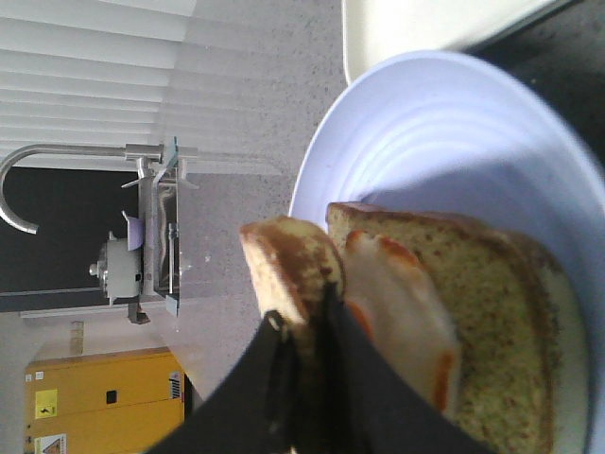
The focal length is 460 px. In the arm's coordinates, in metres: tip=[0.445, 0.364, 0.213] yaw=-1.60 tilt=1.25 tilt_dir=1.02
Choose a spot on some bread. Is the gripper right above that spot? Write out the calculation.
Bread: at (492, 286)
Spot straight below the gripper: (505, 330)
Error right in the image ≈ -0.002 m
Error up in the image ≈ 0.013 m
Image right, in the arm's axes = (cos(yaw), sin(yaw)) = (cos(-1.60), sin(-1.60)) = (-0.029, -1.000)
Image up, in the arm's axes = (-sin(yaw), cos(yaw)) = (1.000, -0.029)
Move = error right × image right + error up × image up = -0.002 × (-0.029, -1.000) + 0.013 × (1.000, -0.029) = (0.013, 0.002) m
Goal = tip + move = (0.445, 0.364) + (0.013, 0.002) = (0.458, 0.366) m
Distance to move = √(0.013² + 0.002²) = 0.013 m
Lined up (within 0.02 m)? 0.013 < 0.02, so yes
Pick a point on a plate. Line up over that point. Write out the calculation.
Plate: at (436, 131)
Spot straight below the gripper: (505, 330)
Error right in the image ≈ -0.042 m
Error up in the image ≈ 0.075 m
Image right, in the arm's axes = (cos(yaw), sin(yaw)) = (cos(-1.60), sin(-1.60)) = (-0.029, -1.000)
Image up, in the arm's axes = (-sin(yaw), cos(yaw)) = (1.000, -0.029)
Move = error right × image right + error up × image up = -0.042 × (-0.029, -1.000) + 0.075 × (1.000, -0.029) = (0.076, 0.040) m
Goal = tip + move = (0.445, 0.364) + (0.076, 0.040) = (0.521, 0.404) m
Distance to move = √(0.076² + 0.040²) = 0.086 m
Already lined up (within 0.02 m)? 0.086 ≥ 0.02, so no
